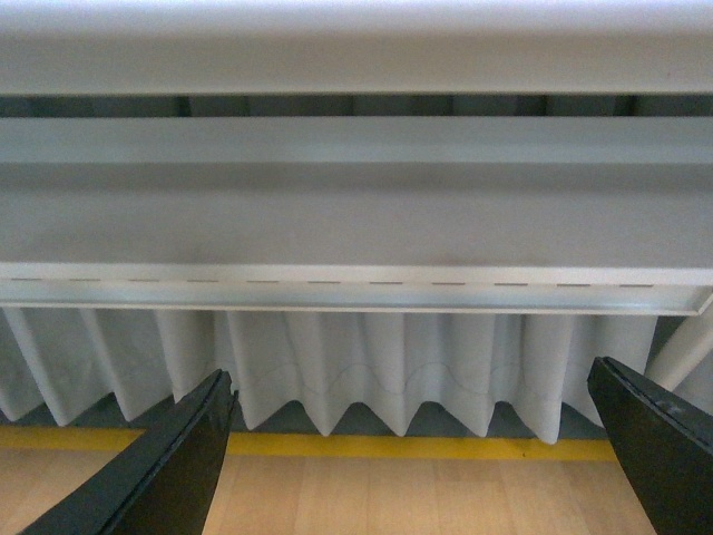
viewer distance to the point at 279,390: 83.7 cm.
estimated 3D distance, the point at 642,490 to the point at 696,418: 1.9 cm.
distance from the point at 604,408 to the point at 121,348: 87.4 cm.
closer to viewer the point at 696,418 vs the point at 121,348: The point at 696,418.
the point at 642,490 range from camera: 8.4 cm.
measured depth of the point at 604,408: 9.4 cm.
